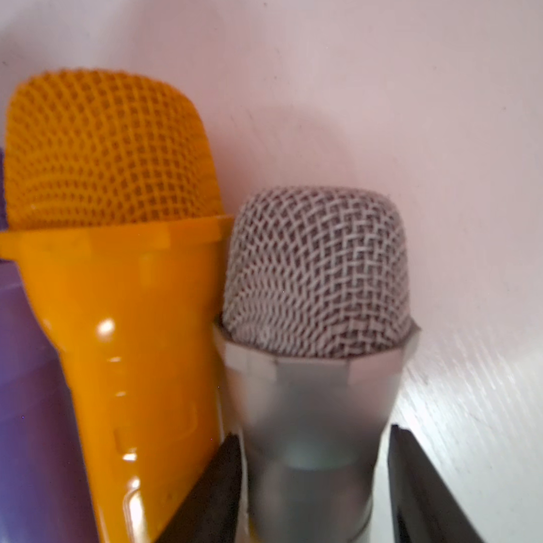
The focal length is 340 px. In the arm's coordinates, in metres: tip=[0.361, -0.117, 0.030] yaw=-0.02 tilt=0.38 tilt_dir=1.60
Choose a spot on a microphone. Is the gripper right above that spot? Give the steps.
Microphone: pixel (115, 239)
Where the gripper would land: (318, 419)
Gap right in the image: about -0.037 m
Gap up in the image: about 0.056 m
Image right, in the arm's axes = (cos(yaw), sin(yaw)) = (cos(-0.02), sin(-0.02)) = (1.000, -0.020)
Image up, in the arm's axes = (-sin(yaw), cos(yaw)) = (0.020, 1.000)
Move = gap right * image right + gap up * image up = -0.037 * (1.000, -0.020) + 0.056 * (0.020, 1.000) = (-0.036, 0.057) m
New position = tip + move = (0.361, -0.117) + (-0.036, 0.057) = (0.325, -0.060) m
Distance to move = sqrt((-0.036)^2 + 0.057^2) = 0.067 m
Lined up (within 0.02 m)? 0.067 >= 0.02, so no
